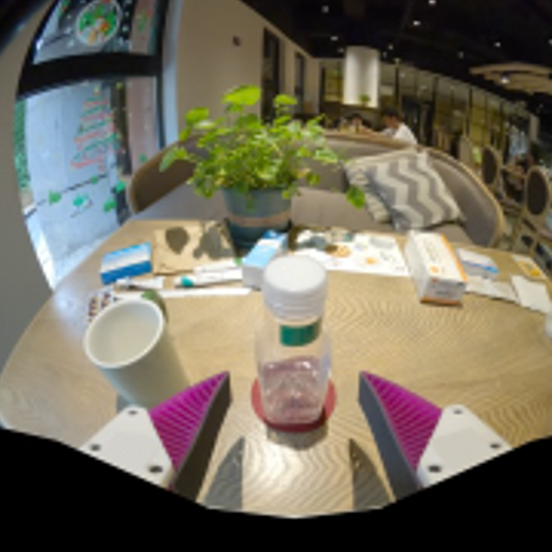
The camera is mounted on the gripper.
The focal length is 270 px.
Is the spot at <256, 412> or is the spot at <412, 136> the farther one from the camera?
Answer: the spot at <412, 136>
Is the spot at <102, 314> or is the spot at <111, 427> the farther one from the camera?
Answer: the spot at <102, 314>
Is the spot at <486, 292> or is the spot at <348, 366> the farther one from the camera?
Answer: the spot at <486, 292>
